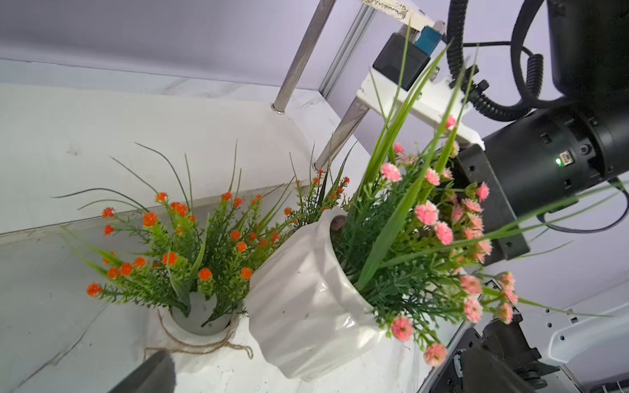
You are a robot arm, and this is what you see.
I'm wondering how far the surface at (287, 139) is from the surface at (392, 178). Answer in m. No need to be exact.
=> 0.44 m
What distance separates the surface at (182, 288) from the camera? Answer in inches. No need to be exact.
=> 9 in
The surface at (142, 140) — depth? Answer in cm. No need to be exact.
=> 40 cm
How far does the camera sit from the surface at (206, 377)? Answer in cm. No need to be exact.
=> 32 cm
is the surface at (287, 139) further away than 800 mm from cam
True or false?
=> false
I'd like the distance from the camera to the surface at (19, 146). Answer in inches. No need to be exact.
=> 13 in
